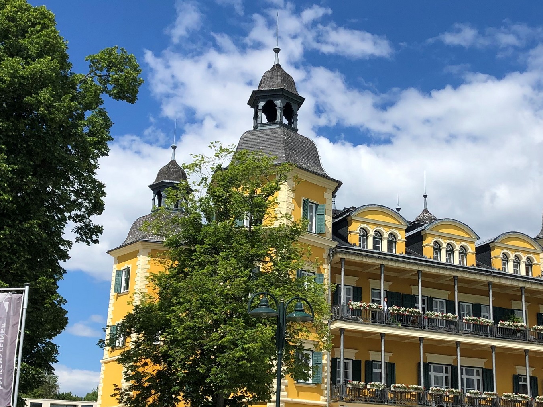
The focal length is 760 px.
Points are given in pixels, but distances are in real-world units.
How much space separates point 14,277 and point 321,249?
16.5 m

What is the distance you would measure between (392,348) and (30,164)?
71.7 ft

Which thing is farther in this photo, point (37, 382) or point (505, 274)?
point (505, 274)

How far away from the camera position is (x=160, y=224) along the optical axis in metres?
29.4

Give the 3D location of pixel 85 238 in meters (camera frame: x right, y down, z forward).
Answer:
(-6.59, 1.28, 27.50)

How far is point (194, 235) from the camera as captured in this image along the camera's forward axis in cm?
2830

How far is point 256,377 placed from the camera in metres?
25.0

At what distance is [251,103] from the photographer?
40.5 metres

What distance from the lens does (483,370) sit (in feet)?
135

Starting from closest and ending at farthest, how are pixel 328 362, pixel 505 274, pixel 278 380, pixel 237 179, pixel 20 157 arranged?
pixel 278 380 → pixel 20 157 → pixel 237 179 → pixel 328 362 → pixel 505 274

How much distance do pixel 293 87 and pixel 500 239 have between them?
15604 millimetres

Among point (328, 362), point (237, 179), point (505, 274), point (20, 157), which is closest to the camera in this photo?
point (20, 157)

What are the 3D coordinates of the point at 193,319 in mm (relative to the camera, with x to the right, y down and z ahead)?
(-2626, 3963, 25956)

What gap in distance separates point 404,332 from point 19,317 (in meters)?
21.6

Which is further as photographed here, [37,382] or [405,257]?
[405,257]

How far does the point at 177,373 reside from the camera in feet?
87.7

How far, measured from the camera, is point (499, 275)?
1613 inches

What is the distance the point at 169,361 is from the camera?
26906 mm

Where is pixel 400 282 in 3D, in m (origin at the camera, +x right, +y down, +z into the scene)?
(7.08, 4.35, 40.94)

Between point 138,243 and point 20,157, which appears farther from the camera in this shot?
point 138,243

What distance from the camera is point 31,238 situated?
80.3 ft

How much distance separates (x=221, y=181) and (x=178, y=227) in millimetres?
4343

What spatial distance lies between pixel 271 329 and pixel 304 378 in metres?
3.34
